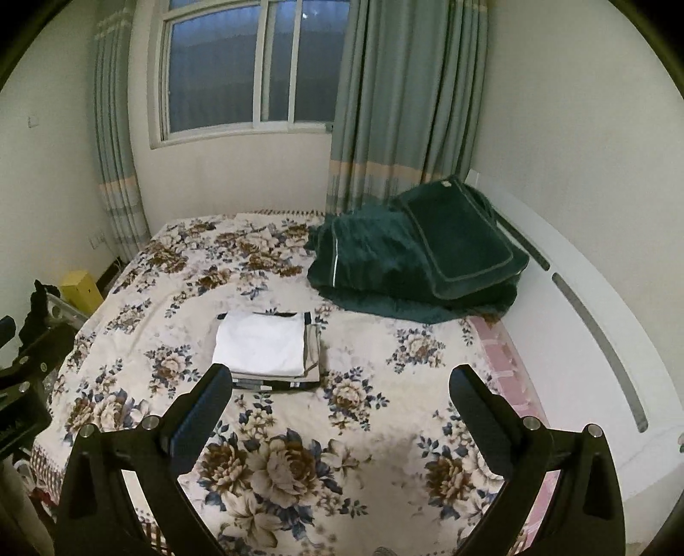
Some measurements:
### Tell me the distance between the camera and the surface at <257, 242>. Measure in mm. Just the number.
1245

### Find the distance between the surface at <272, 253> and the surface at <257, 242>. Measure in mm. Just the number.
132

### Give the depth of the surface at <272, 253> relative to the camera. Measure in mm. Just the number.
1186

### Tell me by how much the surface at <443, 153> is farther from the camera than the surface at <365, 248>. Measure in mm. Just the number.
434

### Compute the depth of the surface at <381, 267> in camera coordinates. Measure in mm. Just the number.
932

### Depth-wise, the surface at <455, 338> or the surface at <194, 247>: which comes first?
surface at <455, 338>

